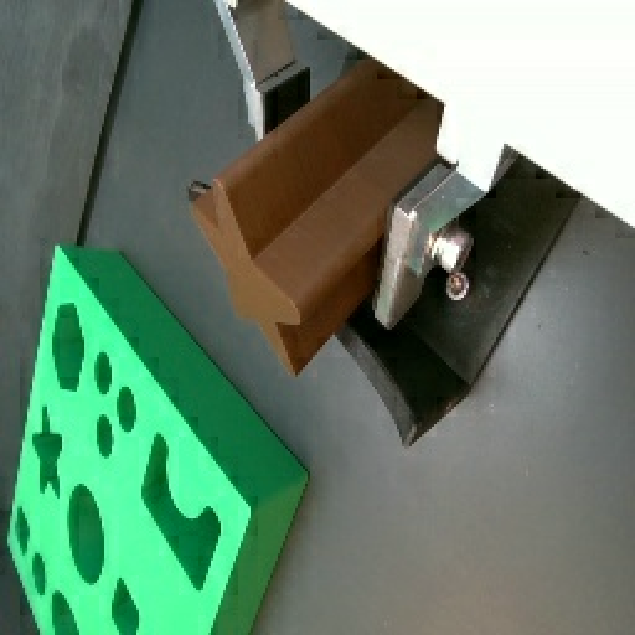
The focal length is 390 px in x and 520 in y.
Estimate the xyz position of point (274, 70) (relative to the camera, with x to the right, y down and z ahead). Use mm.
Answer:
(-13, -68, 139)

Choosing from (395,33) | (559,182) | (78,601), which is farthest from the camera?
(78,601)

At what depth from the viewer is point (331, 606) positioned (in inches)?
8.60

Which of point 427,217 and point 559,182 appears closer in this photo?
point 427,217

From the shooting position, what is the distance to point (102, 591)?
26.3cm

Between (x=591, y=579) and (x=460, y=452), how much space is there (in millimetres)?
58

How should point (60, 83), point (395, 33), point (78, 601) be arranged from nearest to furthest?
point (395, 33) → point (78, 601) → point (60, 83)

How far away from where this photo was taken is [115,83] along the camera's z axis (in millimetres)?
331

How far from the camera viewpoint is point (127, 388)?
24.9 cm

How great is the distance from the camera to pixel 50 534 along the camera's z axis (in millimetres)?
307

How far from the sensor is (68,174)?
340 millimetres

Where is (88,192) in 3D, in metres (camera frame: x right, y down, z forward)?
(-0.201, -0.087, 0.349)

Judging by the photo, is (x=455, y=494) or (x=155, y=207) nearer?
(x=455, y=494)

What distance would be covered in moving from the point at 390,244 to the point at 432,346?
7.4 centimetres

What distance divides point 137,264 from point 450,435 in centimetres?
26.0

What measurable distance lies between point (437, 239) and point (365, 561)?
148 mm

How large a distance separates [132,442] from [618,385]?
0.25 m

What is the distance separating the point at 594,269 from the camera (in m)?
0.15

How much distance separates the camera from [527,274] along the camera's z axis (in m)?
0.15

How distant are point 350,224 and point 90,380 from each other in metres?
0.23

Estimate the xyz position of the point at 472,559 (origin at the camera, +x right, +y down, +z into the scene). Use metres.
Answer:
(0.074, 0.082, 0.175)

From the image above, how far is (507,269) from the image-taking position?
0.16 metres

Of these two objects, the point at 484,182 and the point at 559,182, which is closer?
the point at 484,182
